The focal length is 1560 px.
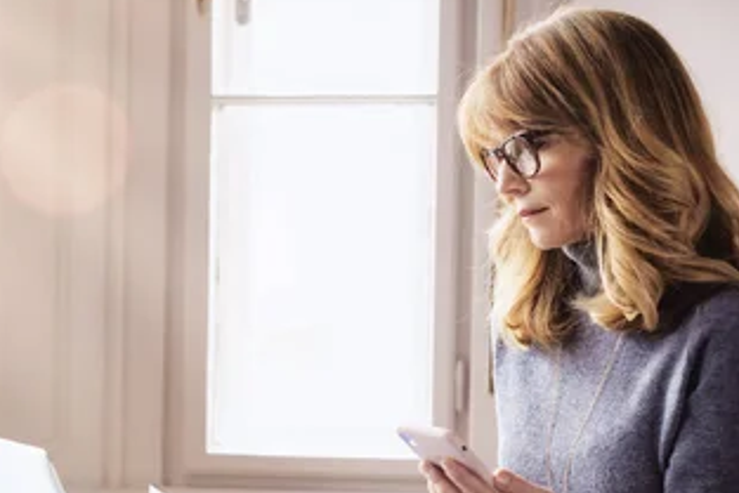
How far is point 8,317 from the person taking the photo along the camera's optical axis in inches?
114

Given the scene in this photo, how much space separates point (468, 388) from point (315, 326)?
0.33m

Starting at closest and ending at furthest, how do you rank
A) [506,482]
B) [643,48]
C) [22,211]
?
[506,482] → [643,48] → [22,211]

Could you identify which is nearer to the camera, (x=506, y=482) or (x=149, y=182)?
(x=506, y=482)

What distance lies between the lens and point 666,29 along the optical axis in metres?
2.96

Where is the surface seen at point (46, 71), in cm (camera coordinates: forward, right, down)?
(290, -60, -33)

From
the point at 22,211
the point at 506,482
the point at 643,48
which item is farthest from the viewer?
the point at 22,211

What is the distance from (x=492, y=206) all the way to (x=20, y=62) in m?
0.92

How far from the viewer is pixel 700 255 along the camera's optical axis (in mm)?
1835

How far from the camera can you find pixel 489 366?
295 cm

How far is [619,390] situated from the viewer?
71.9 inches

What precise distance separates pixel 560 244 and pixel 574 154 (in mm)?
114

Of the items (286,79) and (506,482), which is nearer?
(506,482)

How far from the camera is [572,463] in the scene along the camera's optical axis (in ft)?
6.03

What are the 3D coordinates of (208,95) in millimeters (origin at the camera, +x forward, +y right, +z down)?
(2986, -308, -289)

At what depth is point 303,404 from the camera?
3.06m

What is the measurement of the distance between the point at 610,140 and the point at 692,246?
0.51ft

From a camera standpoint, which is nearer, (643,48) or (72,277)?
(643,48)

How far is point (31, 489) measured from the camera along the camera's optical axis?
141 centimetres

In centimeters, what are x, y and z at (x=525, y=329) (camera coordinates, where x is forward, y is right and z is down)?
(200, 20, 11)

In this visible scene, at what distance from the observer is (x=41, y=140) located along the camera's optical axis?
9.49 feet

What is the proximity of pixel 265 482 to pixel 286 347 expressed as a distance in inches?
10.6

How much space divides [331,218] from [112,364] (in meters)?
0.51
